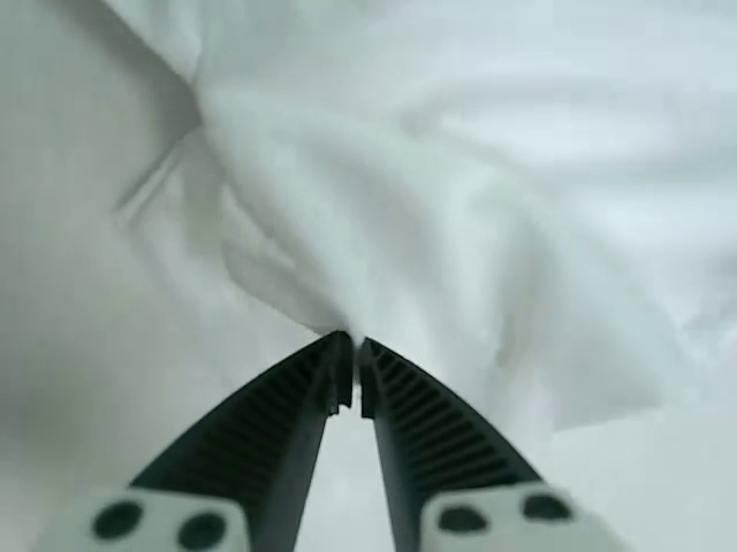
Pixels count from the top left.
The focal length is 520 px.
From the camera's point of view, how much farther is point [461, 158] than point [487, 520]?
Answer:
6.7 cm
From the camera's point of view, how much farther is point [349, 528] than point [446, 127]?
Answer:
3.6 cm
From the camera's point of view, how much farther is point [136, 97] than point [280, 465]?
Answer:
4.9 cm
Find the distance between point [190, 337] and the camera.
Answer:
15.5 cm
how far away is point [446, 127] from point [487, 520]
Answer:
9.9 cm
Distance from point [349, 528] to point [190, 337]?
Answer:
8.3 cm
